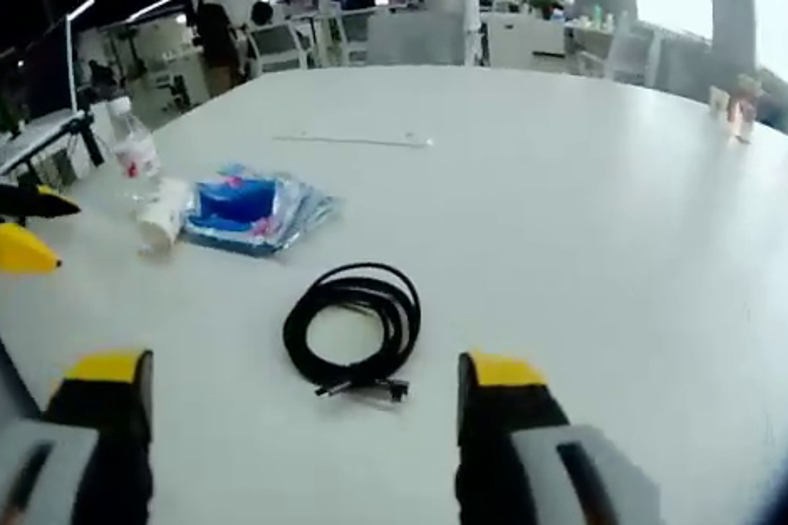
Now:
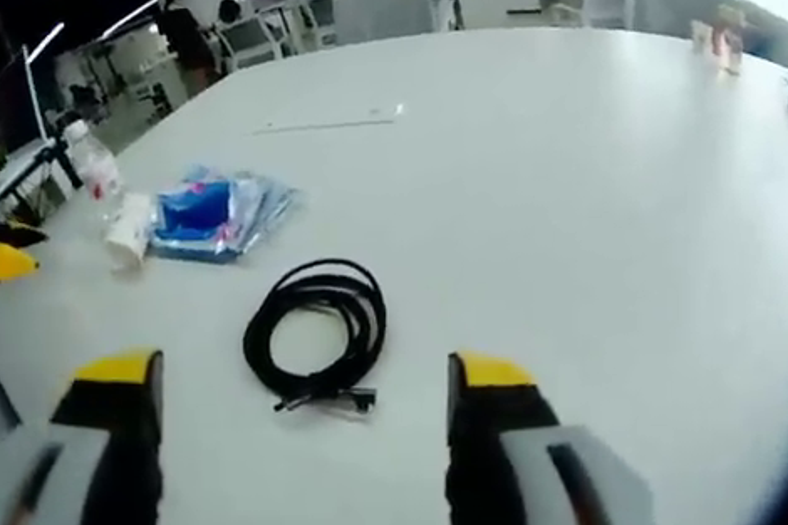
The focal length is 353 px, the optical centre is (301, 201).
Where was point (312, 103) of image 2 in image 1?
[346, 117]
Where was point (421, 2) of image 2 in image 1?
[453, 34]
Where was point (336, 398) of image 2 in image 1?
[373, 387]
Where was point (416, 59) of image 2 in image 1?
[447, 89]
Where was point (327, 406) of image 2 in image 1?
[363, 395]
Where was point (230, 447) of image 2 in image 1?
[264, 430]
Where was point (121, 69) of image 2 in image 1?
[143, 54]
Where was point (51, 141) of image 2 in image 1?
[80, 113]
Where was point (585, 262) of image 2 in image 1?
[592, 293]
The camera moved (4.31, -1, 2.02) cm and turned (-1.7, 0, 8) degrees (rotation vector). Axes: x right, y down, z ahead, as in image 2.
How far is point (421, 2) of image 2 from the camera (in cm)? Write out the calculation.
In image 1: (453, 34)
Lens distortion: too large to triangulate
Depth ~ 110.1 cm
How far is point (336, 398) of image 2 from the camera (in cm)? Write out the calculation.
In image 1: (373, 387)
Lens distortion: too large to triangulate
Depth ~ 19.5 cm
